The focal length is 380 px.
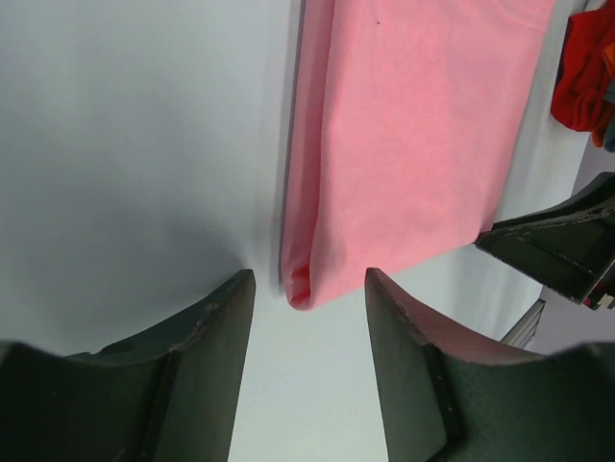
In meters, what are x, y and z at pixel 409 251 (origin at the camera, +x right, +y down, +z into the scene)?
(0.058, 0.012, 0.219)

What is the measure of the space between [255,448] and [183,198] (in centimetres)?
13.8

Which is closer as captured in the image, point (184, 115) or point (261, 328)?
point (184, 115)

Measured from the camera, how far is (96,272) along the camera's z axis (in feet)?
0.348

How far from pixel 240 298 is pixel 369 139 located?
0.088m

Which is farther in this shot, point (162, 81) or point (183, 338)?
point (162, 81)

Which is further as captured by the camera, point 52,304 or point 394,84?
point 394,84

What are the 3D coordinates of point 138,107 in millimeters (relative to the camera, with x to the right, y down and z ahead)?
(-46, -33, 101)

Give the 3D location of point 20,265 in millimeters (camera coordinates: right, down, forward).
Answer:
(-71, 9, 91)

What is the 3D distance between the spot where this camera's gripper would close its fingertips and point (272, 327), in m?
0.035

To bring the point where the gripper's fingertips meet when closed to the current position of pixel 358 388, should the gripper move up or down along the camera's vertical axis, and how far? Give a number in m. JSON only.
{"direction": "down", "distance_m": 0.087}

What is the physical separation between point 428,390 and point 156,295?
8.9 centimetres

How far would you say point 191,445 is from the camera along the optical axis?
79 millimetres

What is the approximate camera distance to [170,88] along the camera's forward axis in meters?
0.105

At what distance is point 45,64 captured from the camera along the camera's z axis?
0.273ft

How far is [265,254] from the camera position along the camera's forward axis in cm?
15.2

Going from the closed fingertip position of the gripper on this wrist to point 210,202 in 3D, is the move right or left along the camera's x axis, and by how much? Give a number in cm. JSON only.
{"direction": "left", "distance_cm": 3.2}

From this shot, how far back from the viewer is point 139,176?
0.106m

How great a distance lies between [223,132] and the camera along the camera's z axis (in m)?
0.122

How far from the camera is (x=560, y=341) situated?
0.734 metres

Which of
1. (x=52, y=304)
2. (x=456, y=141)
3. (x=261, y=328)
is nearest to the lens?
(x=52, y=304)

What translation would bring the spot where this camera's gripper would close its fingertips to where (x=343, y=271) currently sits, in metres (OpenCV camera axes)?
(0.017, 0.001, 0.022)

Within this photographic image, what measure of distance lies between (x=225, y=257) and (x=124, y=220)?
1.57 inches

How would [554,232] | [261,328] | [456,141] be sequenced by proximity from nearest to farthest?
[261,328] → [456,141] → [554,232]

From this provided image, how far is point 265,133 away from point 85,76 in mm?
59

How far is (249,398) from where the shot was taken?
0.172 m

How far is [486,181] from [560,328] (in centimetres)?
62.3
